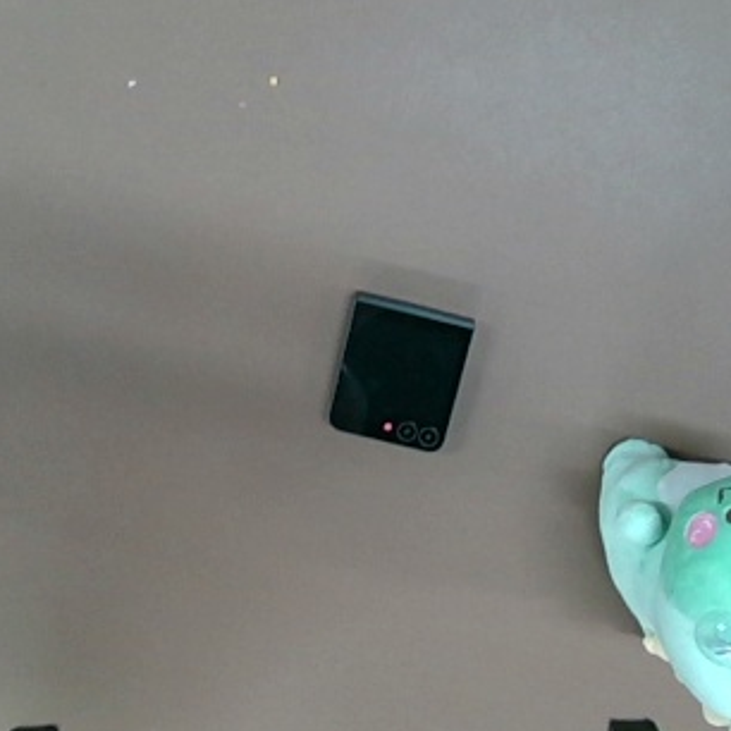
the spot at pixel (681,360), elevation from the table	0 mm.
